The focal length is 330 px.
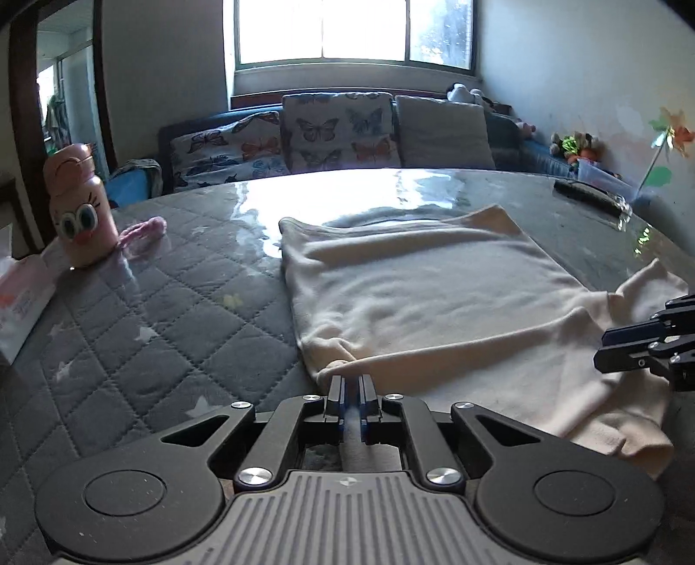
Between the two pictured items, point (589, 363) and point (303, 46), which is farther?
point (303, 46)

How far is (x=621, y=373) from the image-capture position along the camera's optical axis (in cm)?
17.0

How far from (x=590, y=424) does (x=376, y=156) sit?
1.720 metres

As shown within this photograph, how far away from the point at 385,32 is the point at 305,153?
160.0cm

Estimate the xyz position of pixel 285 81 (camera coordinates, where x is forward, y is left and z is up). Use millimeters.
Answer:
(1971, 485, 1676)

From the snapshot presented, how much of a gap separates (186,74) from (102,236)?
172.4cm

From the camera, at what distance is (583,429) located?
147mm

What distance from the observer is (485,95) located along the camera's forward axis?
2.244 m

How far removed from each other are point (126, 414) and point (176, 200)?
40.6cm

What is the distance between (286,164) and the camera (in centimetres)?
157.6

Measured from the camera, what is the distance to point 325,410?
10.9cm

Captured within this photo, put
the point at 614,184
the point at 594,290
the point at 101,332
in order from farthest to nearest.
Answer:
the point at 614,184, the point at 594,290, the point at 101,332

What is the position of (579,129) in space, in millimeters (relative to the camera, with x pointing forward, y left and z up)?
(1437, -1454, 1115)

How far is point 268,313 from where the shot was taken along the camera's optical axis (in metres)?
0.244

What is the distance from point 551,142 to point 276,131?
181.0 cm

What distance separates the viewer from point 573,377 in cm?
17.9

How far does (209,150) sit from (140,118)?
611 millimetres

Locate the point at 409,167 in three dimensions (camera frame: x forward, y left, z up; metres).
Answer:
(1.719, -0.340, 0.794)

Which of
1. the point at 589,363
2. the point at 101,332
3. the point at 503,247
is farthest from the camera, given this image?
the point at 503,247

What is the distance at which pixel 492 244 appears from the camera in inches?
13.27

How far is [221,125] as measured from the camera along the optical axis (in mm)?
1477

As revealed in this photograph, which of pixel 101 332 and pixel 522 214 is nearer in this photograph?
pixel 101 332

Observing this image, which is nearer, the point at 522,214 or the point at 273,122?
the point at 522,214
